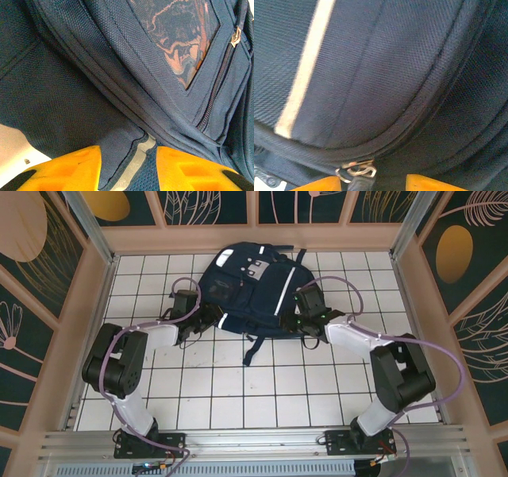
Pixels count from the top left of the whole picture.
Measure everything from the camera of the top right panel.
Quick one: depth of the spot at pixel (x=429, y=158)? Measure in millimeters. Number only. 102
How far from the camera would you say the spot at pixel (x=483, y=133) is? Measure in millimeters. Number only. 97
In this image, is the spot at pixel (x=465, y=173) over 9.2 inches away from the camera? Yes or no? no
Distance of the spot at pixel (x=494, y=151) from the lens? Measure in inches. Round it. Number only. 4
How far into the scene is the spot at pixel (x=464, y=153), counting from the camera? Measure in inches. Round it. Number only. 4
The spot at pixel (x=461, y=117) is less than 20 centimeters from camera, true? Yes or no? yes
